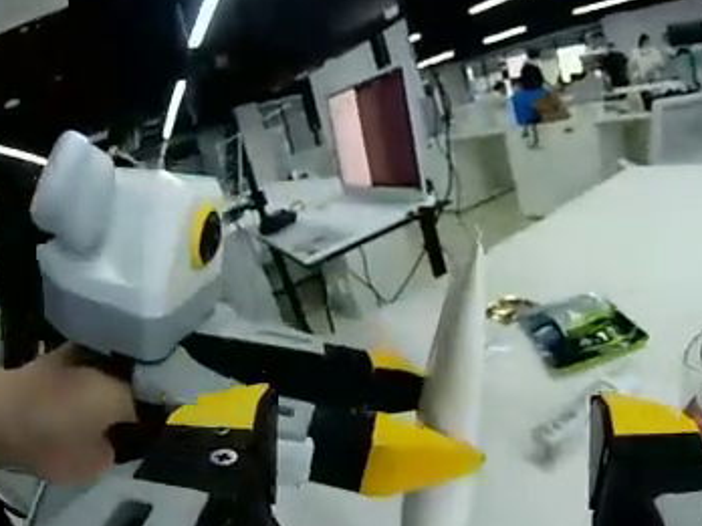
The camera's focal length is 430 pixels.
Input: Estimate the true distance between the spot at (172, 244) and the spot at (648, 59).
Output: I get 5.95 meters.
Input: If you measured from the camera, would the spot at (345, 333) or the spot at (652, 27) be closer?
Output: It looks like the spot at (345, 333) is nearer.
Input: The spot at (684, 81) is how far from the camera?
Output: It's 3.70 meters away.
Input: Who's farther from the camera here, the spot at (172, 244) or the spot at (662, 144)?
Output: The spot at (662, 144).
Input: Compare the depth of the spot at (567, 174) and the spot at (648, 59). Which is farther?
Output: The spot at (648, 59) is more distant.
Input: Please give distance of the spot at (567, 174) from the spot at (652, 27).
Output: Looks like 3.61 meters.
